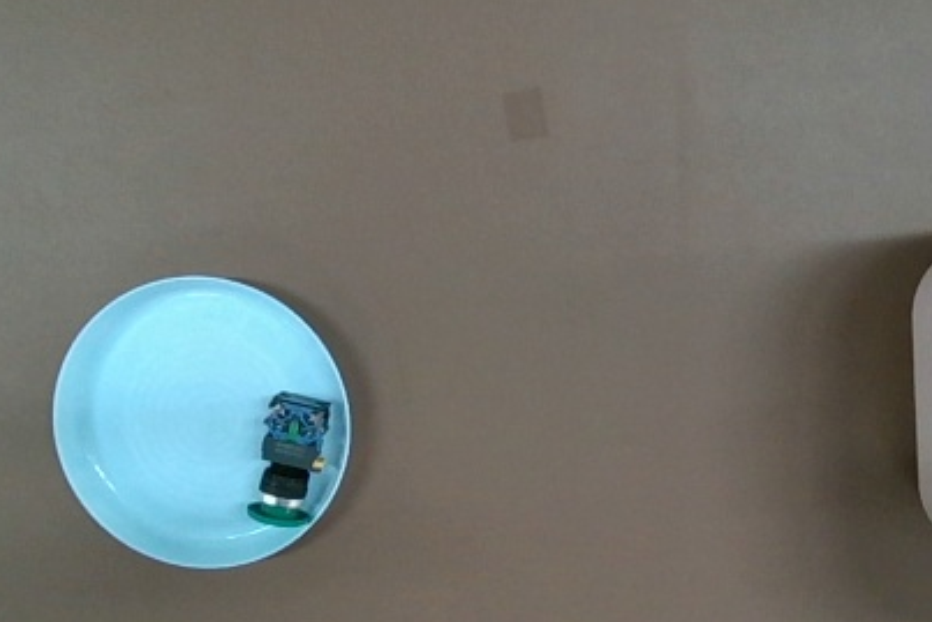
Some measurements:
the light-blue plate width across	18.1 centimeters
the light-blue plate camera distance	56.5 centimeters
